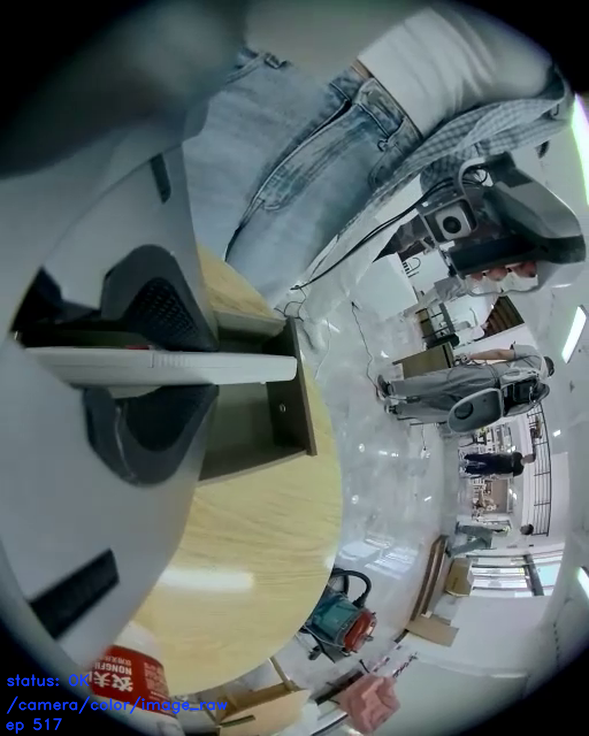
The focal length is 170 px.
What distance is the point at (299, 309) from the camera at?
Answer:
1.44 m, roughly.
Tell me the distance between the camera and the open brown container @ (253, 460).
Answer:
Roughly 0.12 m.
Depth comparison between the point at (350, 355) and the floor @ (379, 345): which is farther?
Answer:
Farther: the floor @ (379, 345)
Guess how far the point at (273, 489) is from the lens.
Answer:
That's 0.15 m.
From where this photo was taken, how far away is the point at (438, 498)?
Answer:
2.40 m.
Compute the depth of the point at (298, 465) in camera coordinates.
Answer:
About 0.17 m.
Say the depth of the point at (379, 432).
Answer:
1.64 m.
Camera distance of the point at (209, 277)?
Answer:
Looks like 0.17 m.
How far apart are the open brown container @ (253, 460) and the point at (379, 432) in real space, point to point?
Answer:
Approximately 1.85 m.
